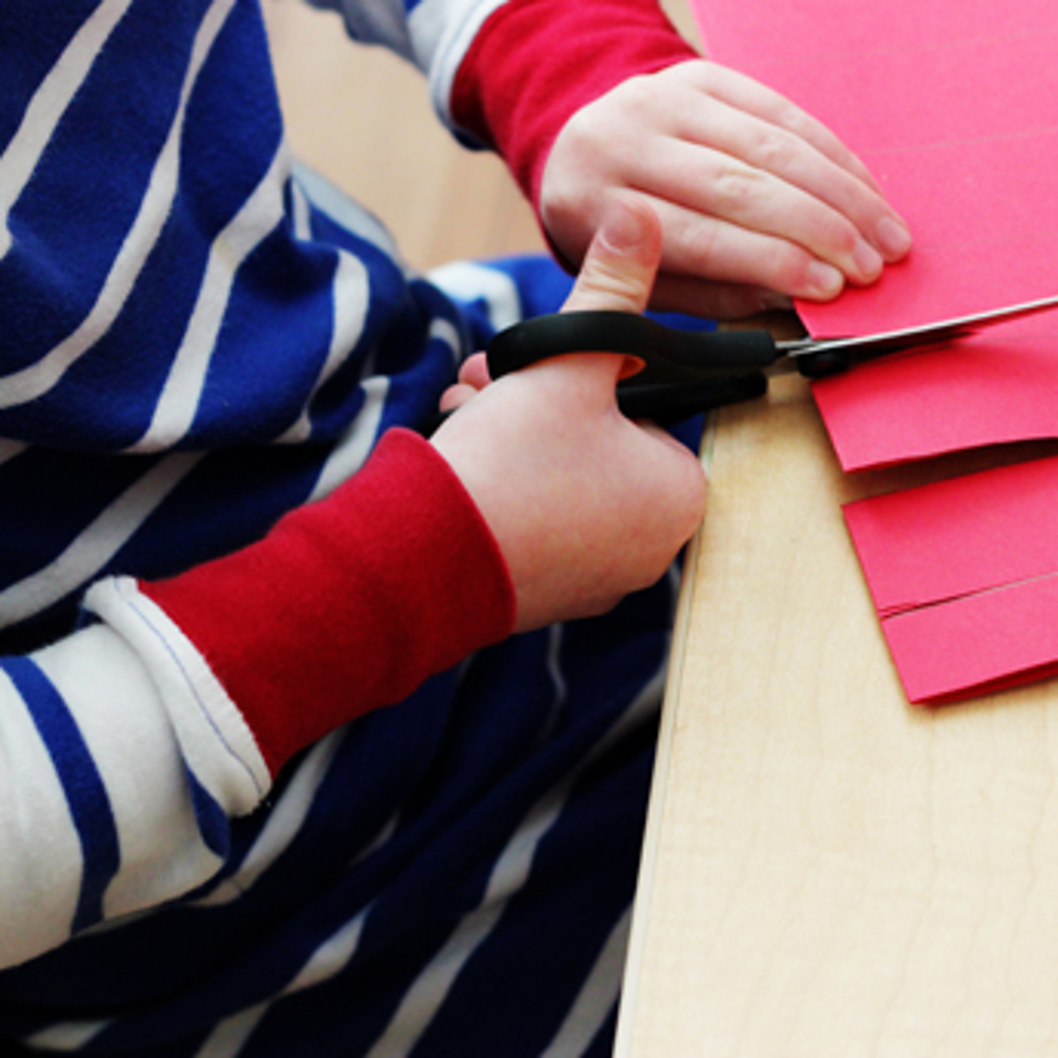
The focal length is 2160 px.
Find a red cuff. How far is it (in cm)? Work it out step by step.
Pixel: (349, 598)
Endpoints: (216, 675), (481, 521)
Apparent size = sqrt((481 - 216)^2 + (675 - 521)^2) = 306 px
True size: about 6.6 cm
Depth = focal length * true size / apparent size = 2160 * 6.6 / 306 = 46.6 cm
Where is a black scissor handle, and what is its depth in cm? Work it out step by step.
Pixel: (632, 342)
Endpoints: (493, 339), (776, 355)
Apparent size = sqrt((776 - 493)^2 + (355 - 339)^2) = 283 px
True size: about 6.2 cm
Depth = focal length * true size / apparent size = 2160 * 6.2 / 283 = 47.3 cm
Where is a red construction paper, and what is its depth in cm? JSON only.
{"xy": [1034, 521], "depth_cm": 46.2}
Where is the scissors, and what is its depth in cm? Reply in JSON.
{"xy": [718, 355], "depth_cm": 47.6}
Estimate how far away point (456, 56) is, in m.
0.574
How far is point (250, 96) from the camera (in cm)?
55.4
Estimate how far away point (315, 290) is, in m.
0.562
